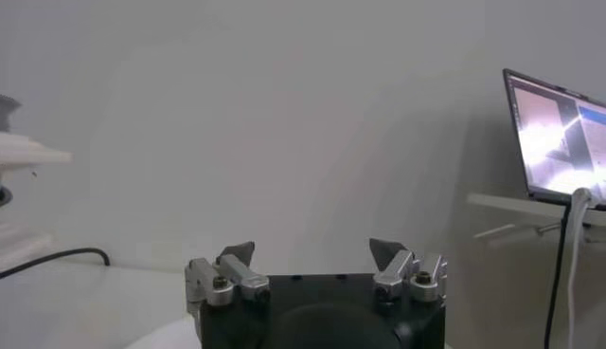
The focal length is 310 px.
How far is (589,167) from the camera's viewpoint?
59.0cm

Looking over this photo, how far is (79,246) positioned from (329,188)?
1.426ft

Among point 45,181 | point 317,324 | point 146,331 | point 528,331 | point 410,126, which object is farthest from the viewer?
point 528,331

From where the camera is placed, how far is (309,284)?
162 millimetres

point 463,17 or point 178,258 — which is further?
point 463,17

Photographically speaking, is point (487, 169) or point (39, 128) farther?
point (487, 169)

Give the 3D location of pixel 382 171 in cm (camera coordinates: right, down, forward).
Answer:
(15.3, -1.8, 62.4)

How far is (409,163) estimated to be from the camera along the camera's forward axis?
0.64 m

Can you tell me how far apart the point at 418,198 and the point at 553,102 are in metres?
0.32

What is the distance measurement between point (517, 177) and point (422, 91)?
30.8 cm

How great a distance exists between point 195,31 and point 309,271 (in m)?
0.47

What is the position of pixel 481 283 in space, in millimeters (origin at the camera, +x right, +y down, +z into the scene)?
(394, 229, 691)

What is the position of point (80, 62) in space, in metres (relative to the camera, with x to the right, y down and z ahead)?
(-0.360, -0.188, 0.493)

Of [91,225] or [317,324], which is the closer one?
[317,324]

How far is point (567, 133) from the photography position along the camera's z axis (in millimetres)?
598

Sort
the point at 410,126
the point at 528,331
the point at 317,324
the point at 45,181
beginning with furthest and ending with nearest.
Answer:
the point at 528,331, the point at 410,126, the point at 45,181, the point at 317,324

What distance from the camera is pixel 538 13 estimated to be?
700mm

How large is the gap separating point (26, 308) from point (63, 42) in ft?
1.29

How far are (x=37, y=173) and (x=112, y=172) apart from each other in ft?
0.34

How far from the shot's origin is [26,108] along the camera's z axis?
0.48 m

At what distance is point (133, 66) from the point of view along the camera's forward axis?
510 millimetres

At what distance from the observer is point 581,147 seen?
0.60 meters

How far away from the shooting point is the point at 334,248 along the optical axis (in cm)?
60.5
